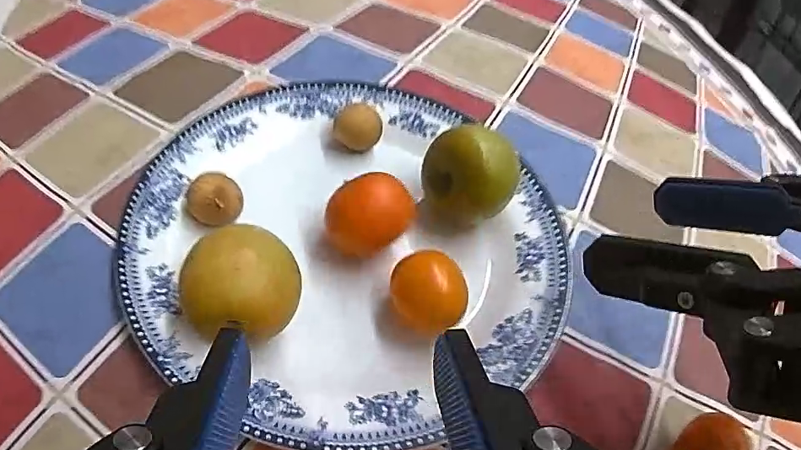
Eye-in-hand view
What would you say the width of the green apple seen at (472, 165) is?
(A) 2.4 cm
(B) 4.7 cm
B

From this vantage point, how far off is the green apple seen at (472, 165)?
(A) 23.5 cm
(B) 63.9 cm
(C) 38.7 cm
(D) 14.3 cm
A

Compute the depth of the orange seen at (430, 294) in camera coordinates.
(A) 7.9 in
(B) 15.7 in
A

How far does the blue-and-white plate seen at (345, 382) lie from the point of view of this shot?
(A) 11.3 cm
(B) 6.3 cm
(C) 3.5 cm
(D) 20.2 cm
D

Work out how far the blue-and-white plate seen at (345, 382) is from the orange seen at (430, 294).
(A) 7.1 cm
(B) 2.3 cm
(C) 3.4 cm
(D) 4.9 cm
D

